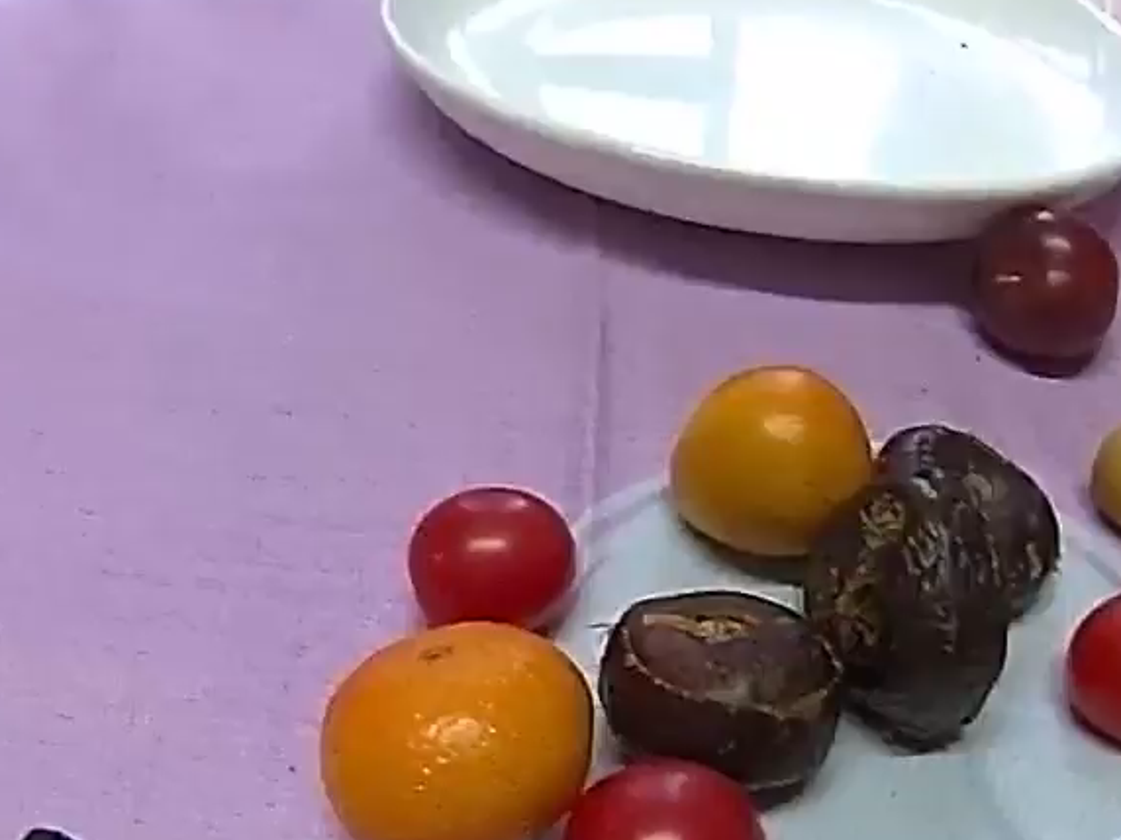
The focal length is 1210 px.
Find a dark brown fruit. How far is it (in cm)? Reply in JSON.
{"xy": [708, 674], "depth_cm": 19.2}
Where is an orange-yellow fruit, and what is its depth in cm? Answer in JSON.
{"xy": [457, 737], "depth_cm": 17.2}
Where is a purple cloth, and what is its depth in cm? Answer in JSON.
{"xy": [10, 365], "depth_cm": 27.5}
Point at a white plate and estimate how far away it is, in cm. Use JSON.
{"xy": [686, 55], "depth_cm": 39.7}
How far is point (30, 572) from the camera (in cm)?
23.0
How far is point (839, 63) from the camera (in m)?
0.399
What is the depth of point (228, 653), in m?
0.220
